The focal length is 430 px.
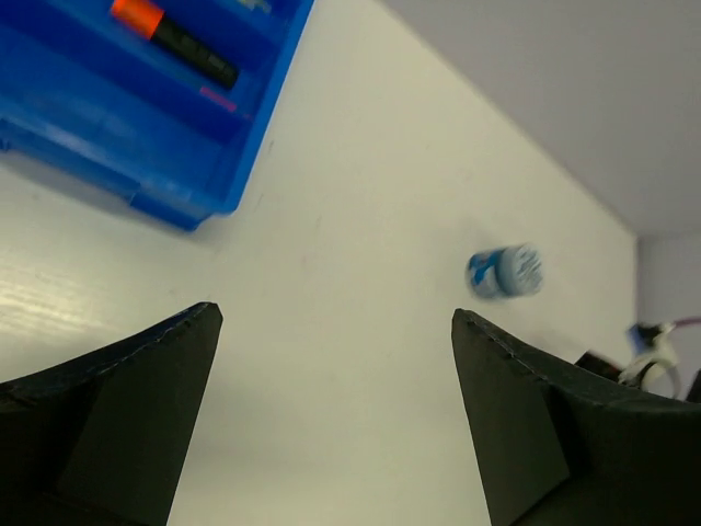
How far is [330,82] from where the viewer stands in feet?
1.54

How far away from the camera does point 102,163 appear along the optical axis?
255 millimetres

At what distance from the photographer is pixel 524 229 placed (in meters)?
0.66

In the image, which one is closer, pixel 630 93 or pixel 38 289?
pixel 38 289

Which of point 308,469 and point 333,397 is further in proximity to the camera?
point 333,397

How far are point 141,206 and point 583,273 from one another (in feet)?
2.32

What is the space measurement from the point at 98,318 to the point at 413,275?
323 millimetres

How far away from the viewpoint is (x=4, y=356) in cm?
27.7

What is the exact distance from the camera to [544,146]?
71.8 centimetres

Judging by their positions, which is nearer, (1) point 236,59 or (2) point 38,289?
(2) point 38,289

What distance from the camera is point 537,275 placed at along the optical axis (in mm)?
533

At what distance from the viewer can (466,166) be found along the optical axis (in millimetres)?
592

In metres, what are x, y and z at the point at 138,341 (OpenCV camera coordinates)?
(-0.052, 0.018, 0.106)

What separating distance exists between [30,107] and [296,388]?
301mm

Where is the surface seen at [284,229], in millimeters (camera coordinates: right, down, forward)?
(-63, -36, 411)

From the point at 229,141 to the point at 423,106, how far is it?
0.946ft

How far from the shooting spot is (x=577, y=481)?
6.7cm
